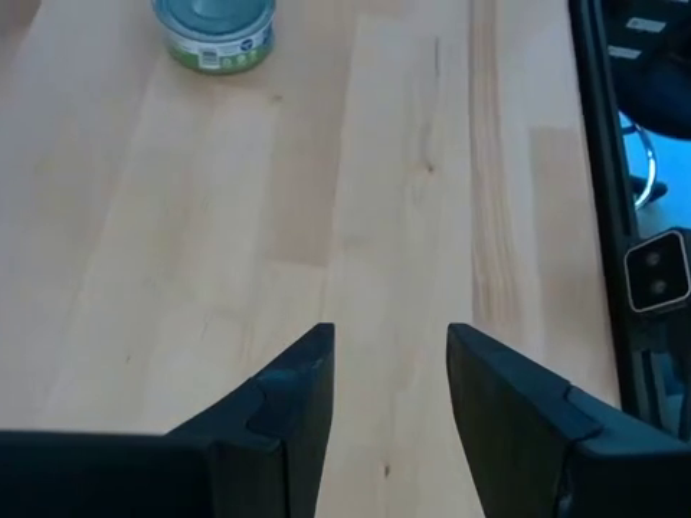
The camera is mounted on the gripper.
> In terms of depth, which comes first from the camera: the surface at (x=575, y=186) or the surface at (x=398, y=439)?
the surface at (x=398, y=439)
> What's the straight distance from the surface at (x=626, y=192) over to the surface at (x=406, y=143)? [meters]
0.165 m
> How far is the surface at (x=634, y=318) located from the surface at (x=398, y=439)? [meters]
0.169 m
